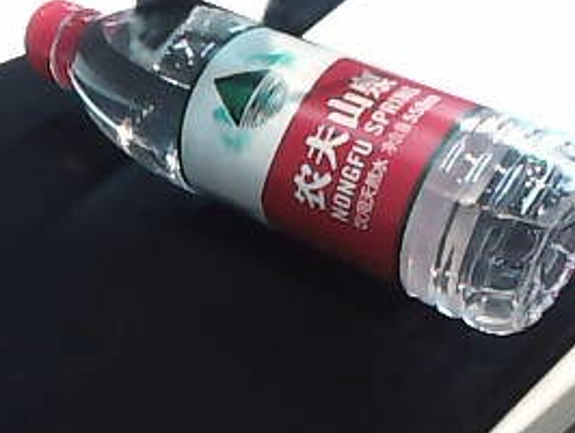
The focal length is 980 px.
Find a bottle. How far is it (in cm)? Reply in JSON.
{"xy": [470, 206], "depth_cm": 28.6}
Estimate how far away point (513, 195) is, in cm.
28.3
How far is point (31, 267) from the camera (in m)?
0.33
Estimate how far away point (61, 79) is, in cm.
38.6
